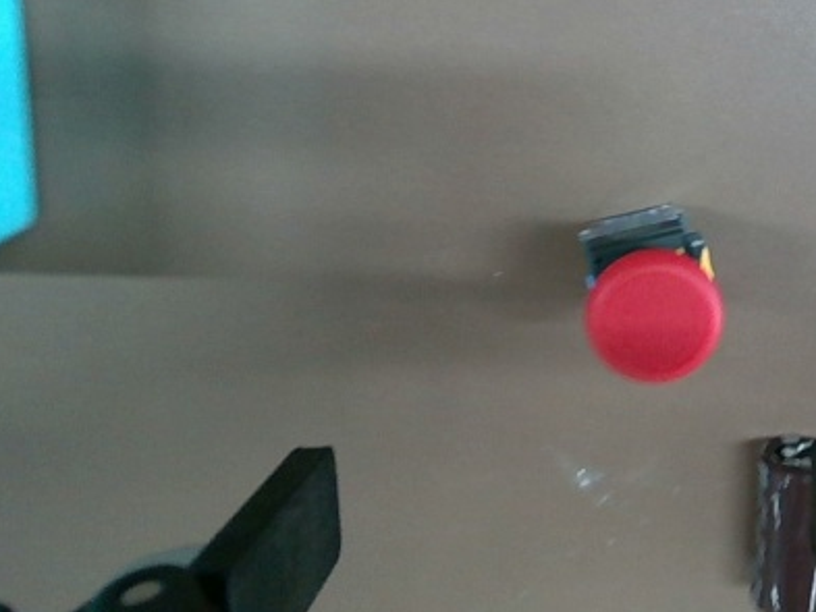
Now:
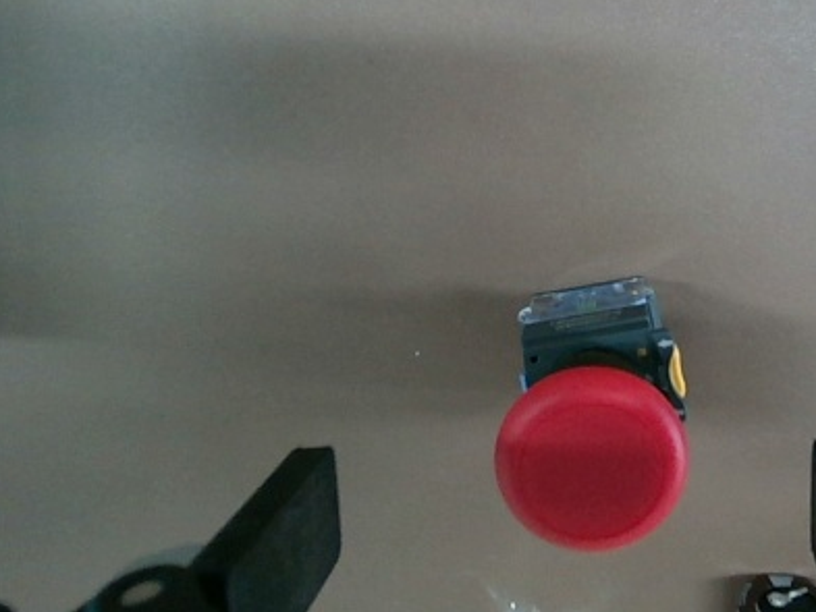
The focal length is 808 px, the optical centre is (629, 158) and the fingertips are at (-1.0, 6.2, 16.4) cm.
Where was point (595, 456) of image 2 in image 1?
[655, 311]
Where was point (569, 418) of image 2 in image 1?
[633, 286]
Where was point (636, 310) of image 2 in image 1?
[671, 222]
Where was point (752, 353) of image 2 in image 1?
[762, 258]
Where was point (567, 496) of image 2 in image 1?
[636, 341]
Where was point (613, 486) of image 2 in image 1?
[669, 331]
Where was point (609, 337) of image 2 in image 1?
[653, 241]
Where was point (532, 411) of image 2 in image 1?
[605, 286]
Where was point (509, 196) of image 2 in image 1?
[566, 145]
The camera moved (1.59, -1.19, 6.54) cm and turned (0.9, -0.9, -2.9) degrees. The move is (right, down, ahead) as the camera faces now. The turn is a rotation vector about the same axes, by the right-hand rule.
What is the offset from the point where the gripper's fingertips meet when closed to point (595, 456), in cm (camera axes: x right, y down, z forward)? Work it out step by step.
Match in image 1: (655, 311)
Lens distortion: small
Without the rotation = (655, 311) rotated by (-0.9, 0.9, 2.9) degrees = (660, 326)
Disparity in y = 326 - 456 = -130 px
Pixels from centre = 326 - 158 = 168 px
Depth = (focal length * move down - pixels from centre * move ahead) / disparity = (808 * (-1.19) - 168 * 6.54) / (-130) = (-961.52 - 1098.72) / (-130) = -2060.24 / (-130) = 15.8 cm
Right of the camera = (x - centre x) * depth / focal length = (595 - 629) * 15.8 / 808 = -0.7 cm
Down from the camera = (y - centre y) * depth / focal length = (456 - 158) * 15.8 / 808 = 5.8 cm
Offset = (right, down, depth) - fingertips = (-0.7, 5.8, 15.8) - (-1.0, 6.2, 16.4) = (0.3, -0.4, -0.6) cm
Is that point where the fingertips would close? yes
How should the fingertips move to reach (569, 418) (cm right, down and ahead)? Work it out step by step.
Match in image 1: (633, 286)
Lens distortion: small
Without the rotation = (633, 286) rotated by (-0.9, 0.9, 2.9) degrees = (639, 299)
Disparity in y = 299 - 418 = -119 px
Pixels from centre = 299 - 158 = 141 px
Depth = (focal length * move down - pixels from centre * move ahead) / disparity = (808 * (-1.19) - 141 * 6.54) / (-119) = (-961.52 - 922.14) / (-119) = -1883.66 / (-119) = 15.8 cm
Right of the camera = (x - centre x) * depth / focal length = (569 - 629) * 15.8 / 808 = -1.2 cm
Down from the camera = (y - centre y) * depth / focal length = (418 - 158) * 15.8 / 808 = 5.1 cm
Offset = (right, down, depth) - fingertips = (-1.2, 5.1, 15.8) - (-1.0, 6.2, 16.4) = (-0.2, -1.1, -0.6) cm
Is that point where the fingertips would close? maybe
